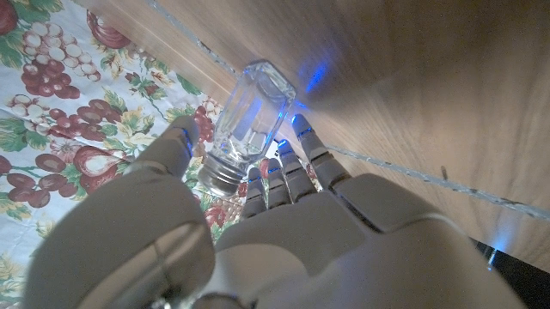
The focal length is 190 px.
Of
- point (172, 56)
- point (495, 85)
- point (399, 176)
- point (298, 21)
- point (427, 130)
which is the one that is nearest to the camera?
point (495, 85)

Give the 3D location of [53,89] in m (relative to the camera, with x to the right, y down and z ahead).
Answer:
(-0.354, -0.104, 0.314)

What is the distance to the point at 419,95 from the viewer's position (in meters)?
0.090

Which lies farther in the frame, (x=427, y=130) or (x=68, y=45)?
(x=68, y=45)

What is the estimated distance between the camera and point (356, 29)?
0.077 metres

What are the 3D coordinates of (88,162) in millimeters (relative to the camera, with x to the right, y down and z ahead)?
(-335, 6, 355)

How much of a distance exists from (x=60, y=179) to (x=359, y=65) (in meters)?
0.487

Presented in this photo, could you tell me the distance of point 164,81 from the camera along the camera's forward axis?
15.63 inches

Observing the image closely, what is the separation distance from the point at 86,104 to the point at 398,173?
1.608 ft

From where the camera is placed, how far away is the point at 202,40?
17.2 centimetres

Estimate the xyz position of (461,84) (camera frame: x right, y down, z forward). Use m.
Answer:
(0.073, -0.026, 0.074)

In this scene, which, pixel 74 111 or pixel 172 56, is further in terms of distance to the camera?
pixel 74 111

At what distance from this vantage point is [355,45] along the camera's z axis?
0.084 metres

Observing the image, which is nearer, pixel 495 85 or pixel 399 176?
pixel 495 85

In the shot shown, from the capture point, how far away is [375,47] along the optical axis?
0.080 metres

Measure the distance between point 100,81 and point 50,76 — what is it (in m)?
0.062

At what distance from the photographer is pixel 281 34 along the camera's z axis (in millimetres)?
105

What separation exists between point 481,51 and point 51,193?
0.534m

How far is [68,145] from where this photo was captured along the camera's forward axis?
0.336 meters

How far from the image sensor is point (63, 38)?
1.011 feet

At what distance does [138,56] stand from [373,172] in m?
0.447

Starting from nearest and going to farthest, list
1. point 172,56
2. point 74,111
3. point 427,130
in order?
point 427,130 → point 172,56 → point 74,111

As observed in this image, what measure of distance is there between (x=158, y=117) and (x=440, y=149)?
44.8 cm
